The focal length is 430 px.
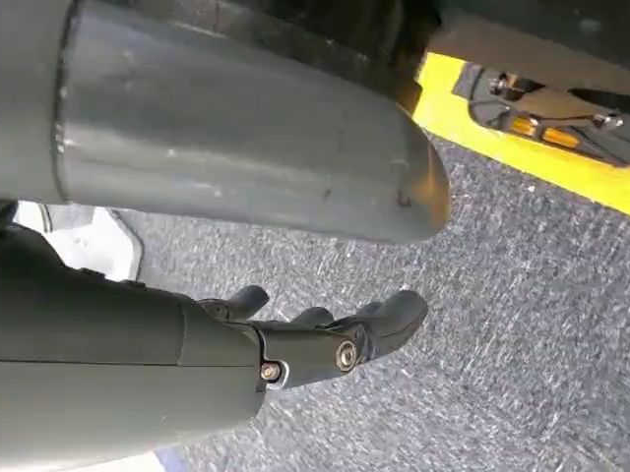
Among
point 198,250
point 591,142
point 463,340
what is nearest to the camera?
point 591,142

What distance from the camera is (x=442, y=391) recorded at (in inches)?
24.01

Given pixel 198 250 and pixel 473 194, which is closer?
pixel 473 194

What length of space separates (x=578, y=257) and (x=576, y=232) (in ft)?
0.09

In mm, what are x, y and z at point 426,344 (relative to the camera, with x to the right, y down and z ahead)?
(163, 159, 622)

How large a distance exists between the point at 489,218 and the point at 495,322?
13.5 cm

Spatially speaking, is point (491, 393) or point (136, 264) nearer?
point (491, 393)

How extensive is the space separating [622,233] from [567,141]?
11.7 cm

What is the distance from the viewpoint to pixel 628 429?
473 mm

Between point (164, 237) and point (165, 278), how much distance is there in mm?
104

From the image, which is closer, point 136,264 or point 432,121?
point 432,121

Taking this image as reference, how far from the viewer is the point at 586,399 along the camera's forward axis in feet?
1.63

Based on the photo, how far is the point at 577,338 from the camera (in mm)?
497

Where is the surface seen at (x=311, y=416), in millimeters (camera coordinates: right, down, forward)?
(-6, 331, 776)

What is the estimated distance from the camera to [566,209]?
1.628 feet

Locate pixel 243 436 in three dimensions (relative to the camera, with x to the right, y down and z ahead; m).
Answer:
(-0.154, 0.433, 0.911)

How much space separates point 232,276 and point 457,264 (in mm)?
481

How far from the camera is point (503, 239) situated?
0.54 meters

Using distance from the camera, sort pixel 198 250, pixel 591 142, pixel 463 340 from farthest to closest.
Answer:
pixel 198 250 → pixel 463 340 → pixel 591 142

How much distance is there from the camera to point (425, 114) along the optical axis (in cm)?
60.1

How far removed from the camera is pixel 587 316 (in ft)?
1.61

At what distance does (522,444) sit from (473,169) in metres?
0.36

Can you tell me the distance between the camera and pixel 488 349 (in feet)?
1.85
